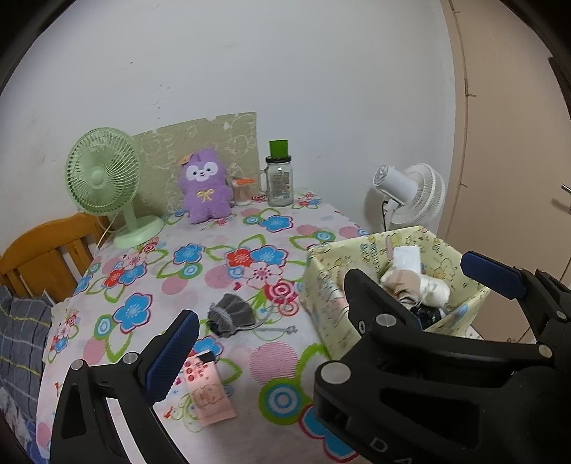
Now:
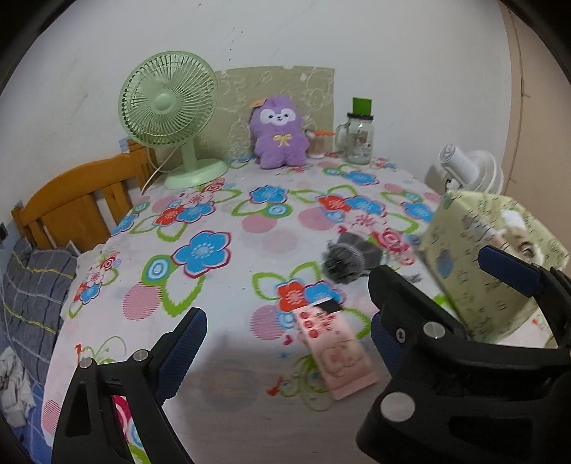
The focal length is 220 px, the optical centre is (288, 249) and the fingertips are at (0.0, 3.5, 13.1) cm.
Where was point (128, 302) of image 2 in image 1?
[85, 352]
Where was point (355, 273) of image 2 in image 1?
[228, 330]
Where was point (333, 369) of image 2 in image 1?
[201, 404]
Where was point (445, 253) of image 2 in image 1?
[315, 307]
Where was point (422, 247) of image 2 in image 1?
[301, 299]
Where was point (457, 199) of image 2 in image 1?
[315, 258]
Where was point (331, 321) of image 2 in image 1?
[204, 369]
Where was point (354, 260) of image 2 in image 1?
[223, 321]
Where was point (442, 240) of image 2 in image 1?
[311, 295]
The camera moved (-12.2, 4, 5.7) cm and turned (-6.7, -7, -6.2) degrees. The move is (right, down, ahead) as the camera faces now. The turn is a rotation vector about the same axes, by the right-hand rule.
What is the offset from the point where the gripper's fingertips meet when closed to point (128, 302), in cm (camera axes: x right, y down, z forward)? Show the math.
Match in image 1: (85, 352)
Lens distortion: too large to triangulate
Depth by eye ≈ 21.2 cm
Right of the camera ≈ -19.6 cm
Down from the camera ≈ 6.5 cm
From the fingertips = (right, down, depth) - fingertips = (-19.6, 6.5, 21.2) - (0.0, 3.5, 13.1) = (-19.6, 3.0, 8.1) cm
Would the fingertips close on that exact spot? no
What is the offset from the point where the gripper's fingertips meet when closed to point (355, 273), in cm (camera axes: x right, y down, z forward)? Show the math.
Match in image 1: (228, 330)
Lens distortion: too large to triangulate
Depth by eye ≈ 21.9 cm
Right of the camera ≈ 7.0 cm
Down from the camera ≈ 2.5 cm
From the fingertips = (right, down, depth) - fingertips = (7.0, 2.5, 21.9) - (0.0, 3.5, 13.1) = (7.0, -1.0, 8.8) cm
Would the fingertips close on that exact spot? no
